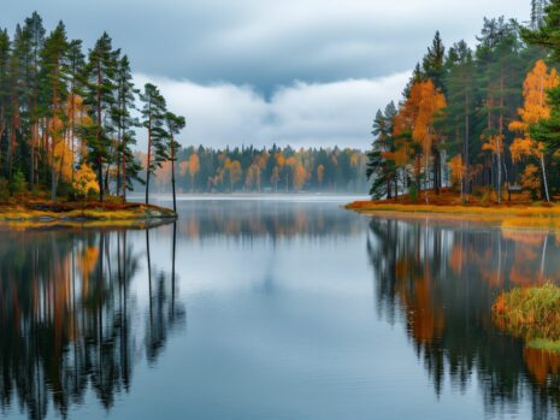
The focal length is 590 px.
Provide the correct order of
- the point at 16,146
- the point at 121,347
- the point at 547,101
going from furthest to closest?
1. the point at 16,146
2. the point at 547,101
3. the point at 121,347

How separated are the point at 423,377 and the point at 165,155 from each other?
219ft

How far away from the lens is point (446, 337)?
52.5ft

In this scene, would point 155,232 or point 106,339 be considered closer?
point 106,339

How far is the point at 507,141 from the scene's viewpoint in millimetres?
77548

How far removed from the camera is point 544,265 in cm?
2847

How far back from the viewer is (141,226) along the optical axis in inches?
2400

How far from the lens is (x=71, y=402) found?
1155 cm

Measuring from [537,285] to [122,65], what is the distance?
6312 centimetres

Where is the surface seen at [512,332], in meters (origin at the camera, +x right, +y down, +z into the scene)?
(6.51, 3.44, 16.28)

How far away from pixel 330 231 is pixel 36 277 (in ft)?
108

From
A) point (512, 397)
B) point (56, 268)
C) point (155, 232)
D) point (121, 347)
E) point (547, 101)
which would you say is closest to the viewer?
point (512, 397)

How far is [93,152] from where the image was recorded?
226 ft

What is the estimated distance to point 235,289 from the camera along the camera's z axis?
83.4 feet

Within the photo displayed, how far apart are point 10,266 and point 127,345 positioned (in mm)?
17404

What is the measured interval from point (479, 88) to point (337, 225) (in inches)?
1118

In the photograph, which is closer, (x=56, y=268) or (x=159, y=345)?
(x=159, y=345)

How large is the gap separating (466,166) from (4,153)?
58.5m

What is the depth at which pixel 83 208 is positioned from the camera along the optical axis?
67412mm

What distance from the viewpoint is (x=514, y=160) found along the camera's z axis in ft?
230

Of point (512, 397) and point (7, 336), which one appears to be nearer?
point (512, 397)

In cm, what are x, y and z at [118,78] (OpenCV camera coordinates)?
(-2000, -1630, 7427)

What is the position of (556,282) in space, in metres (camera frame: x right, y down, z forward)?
(11.26, 2.94, 23.54)
